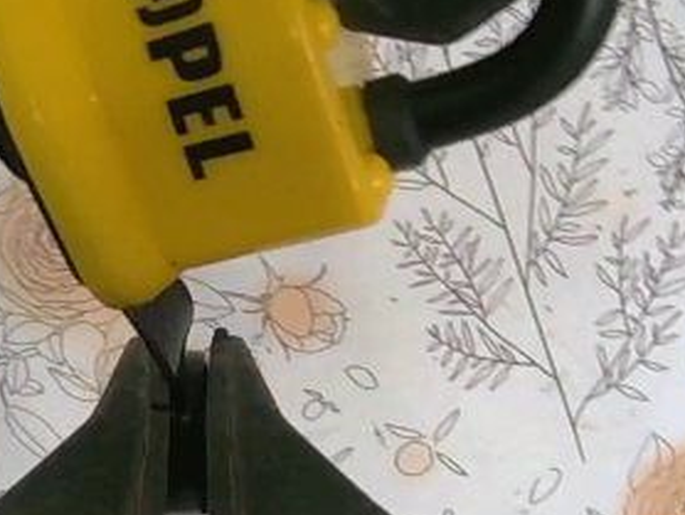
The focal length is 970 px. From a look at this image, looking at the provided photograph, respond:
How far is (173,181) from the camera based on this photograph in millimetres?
99

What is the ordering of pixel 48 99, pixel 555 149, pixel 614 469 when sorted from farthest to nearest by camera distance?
pixel 614 469 → pixel 555 149 → pixel 48 99

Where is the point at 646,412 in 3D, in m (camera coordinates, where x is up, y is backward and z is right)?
(-0.037, -0.246, 0.072)

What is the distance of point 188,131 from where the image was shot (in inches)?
3.80

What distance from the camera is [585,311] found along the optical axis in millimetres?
235

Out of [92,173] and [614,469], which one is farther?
[614,469]

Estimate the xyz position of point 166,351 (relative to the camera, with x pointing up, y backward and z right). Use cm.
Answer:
(-1.2, -12.2, -2.3)

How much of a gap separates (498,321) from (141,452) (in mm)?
150

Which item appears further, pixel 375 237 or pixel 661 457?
pixel 661 457

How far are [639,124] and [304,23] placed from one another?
0.488 ft

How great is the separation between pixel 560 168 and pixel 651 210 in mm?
24

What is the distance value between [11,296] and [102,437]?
5.05 inches

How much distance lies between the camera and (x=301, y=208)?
0.099 meters

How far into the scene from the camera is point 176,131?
0.317 feet

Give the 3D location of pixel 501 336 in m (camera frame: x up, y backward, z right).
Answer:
(-0.018, -0.234, 0.036)

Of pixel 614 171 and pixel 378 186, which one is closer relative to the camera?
pixel 378 186

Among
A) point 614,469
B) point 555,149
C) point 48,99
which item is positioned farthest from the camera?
point 614,469

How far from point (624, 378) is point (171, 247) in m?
0.165

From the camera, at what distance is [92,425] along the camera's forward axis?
0.332 ft

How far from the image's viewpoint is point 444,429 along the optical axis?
0.788ft

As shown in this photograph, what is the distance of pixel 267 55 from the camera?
9.2 centimetres

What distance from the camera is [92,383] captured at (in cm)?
22.4

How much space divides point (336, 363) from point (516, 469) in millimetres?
53
